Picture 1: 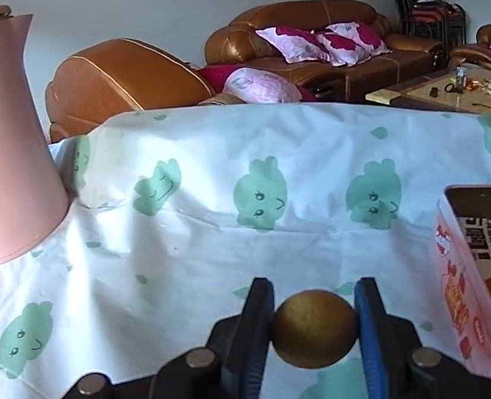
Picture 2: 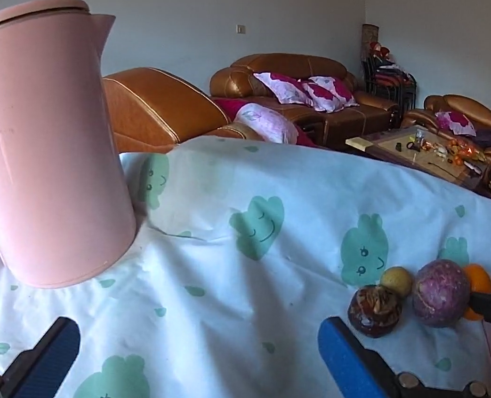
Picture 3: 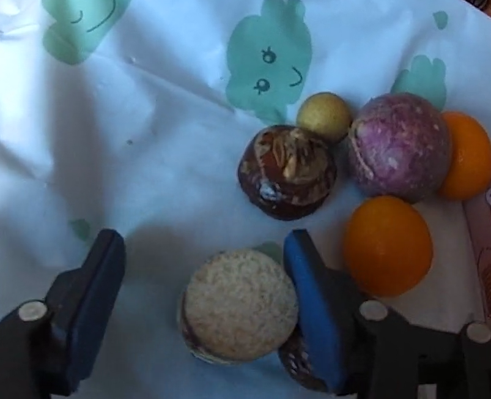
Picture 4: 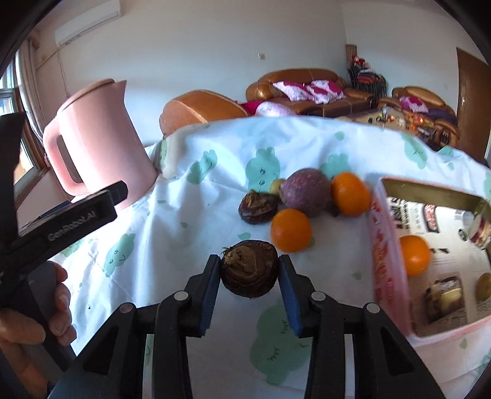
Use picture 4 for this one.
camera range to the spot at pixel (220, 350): 0.107 m
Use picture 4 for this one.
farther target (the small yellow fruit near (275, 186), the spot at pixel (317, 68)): The spot at pixel (317, 68)
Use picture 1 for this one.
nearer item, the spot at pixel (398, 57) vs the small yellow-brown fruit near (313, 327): The small yellow-brown fruit near (313, 327)
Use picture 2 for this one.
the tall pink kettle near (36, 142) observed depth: 0.148 m
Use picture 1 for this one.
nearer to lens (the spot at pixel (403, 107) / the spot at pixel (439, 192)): The spot at pixel (439, 192)
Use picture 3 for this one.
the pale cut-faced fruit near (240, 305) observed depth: 0.100 m
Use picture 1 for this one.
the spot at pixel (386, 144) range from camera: 0.275 m
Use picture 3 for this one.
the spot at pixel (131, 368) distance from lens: 0.105 m
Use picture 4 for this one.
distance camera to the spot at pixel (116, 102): 0.207 m
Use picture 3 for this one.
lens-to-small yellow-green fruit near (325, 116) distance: 0.161 m
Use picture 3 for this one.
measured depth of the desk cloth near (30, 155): 0.113 m
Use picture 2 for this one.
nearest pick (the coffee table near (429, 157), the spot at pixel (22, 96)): The spot at pixel (22, 96)
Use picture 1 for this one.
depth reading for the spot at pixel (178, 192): 0.312 m
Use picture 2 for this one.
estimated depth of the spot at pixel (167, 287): 0.186 m
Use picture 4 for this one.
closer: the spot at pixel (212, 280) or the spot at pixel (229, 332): The spot at pixel (212, 280)
